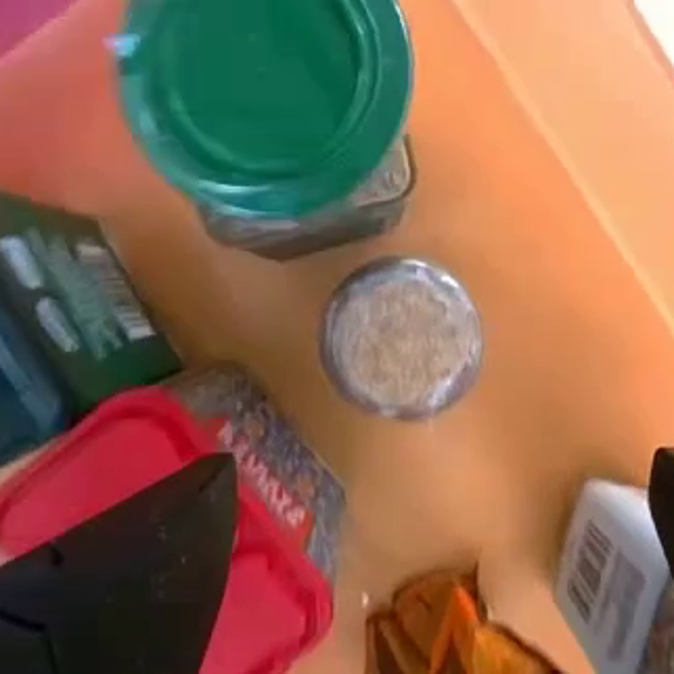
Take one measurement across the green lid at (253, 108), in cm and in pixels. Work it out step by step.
Real size ~ 4.2 cm
Edge pixels: (126, 108), (407, 108)
Size in pixels = 407 - 126 = 281 px
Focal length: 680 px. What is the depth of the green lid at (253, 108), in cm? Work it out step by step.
Depth = focal length * real size / size in pixels = 680 * 4.2 / 281 = 10.2 cm
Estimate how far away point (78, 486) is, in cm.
13.3
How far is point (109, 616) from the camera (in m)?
0.068
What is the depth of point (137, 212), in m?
0.209
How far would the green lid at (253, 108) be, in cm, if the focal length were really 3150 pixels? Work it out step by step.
Depth = focal length * real size / size in pixels = 3150 * 4.2 / 281 = 47.1 cm
